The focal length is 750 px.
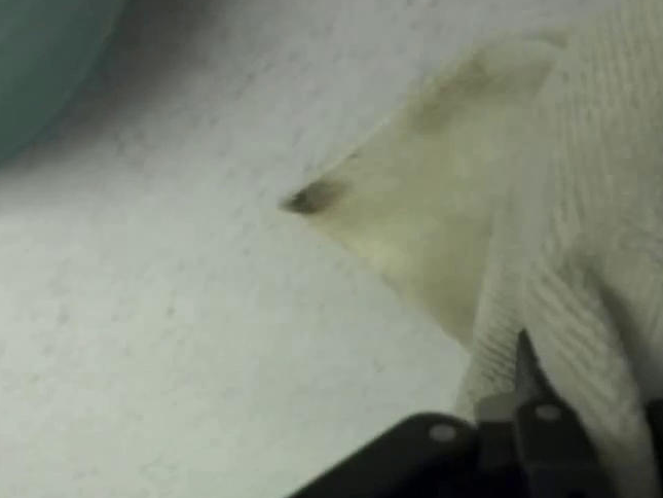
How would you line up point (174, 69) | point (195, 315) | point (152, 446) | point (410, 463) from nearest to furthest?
point (410, 463) → point (174, 69) → point (195, 315) → point (152, 446)

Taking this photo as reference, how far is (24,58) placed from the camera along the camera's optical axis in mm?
207

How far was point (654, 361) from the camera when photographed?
0.13 m

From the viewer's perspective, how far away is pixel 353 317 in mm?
270

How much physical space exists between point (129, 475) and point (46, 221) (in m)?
0.14

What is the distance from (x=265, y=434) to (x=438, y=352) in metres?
0.09

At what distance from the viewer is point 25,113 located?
7.99 inches

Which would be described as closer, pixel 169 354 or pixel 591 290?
pixel 591 290

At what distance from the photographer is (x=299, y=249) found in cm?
25.3

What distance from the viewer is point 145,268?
26.4 centimetres

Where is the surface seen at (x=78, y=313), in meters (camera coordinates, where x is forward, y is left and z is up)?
(0.280, 0.088, -0.023)

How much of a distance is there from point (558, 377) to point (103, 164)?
16.0 cm

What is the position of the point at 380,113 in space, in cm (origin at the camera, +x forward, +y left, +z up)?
(21.9, -1.5, 3.9)

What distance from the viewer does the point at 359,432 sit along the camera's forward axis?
1.018 ft

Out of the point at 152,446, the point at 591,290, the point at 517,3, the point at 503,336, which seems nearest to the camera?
the point at 591,290

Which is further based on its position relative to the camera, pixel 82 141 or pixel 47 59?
pixel 82 141

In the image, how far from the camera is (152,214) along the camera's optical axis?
0.821 feet

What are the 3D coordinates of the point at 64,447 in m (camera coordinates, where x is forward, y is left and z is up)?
(0.331, 0.111, -0.084)

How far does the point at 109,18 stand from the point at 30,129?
36 mm

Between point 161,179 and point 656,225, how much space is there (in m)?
0.16

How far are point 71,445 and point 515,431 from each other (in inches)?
10.11

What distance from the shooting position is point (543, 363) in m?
0.14
